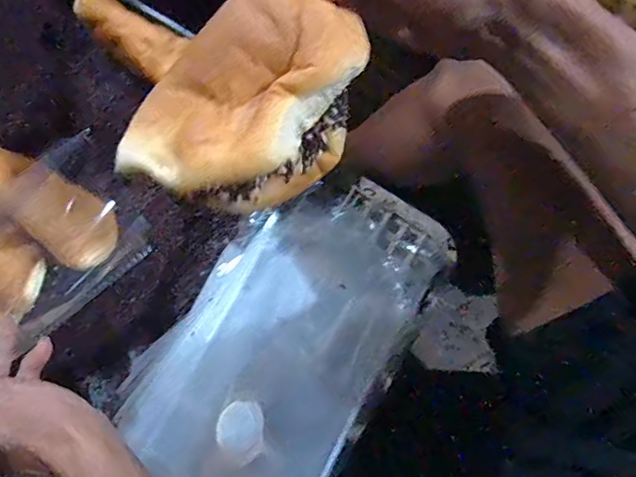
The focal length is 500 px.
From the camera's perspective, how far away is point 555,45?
256 millimetres

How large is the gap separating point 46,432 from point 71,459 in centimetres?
2.2

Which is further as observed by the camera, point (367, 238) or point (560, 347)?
point (367, 238)

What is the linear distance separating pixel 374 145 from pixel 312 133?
0.313 m

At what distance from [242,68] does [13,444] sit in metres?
0.251

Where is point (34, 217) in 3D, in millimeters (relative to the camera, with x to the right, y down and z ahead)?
(-244, -19, 413)

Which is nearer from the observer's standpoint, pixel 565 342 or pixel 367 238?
pixel 565 342

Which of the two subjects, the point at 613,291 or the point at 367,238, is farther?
the point at 367,238

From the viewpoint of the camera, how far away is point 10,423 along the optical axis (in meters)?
0.284

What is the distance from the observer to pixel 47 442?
0.938ft

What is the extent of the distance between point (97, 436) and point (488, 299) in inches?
13.48

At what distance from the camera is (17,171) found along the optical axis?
0.422 meters

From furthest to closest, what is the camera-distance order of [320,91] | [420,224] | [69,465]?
[420,224], [69,465], [320,91]

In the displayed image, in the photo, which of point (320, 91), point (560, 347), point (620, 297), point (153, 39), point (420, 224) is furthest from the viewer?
point (420, 224)

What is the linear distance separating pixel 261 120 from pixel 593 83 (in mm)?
168

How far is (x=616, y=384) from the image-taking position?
0.386 m

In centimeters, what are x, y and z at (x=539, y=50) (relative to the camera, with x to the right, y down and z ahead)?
(11.2, -9.6, 26.0)

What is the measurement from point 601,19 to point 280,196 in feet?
0.592

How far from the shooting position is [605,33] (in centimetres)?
25.3

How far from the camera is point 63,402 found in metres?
0.302

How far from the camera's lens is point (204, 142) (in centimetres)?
24.4

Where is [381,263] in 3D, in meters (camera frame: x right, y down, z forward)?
(0.064, 0.024, 0.517)

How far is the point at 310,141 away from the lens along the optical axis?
0.252m
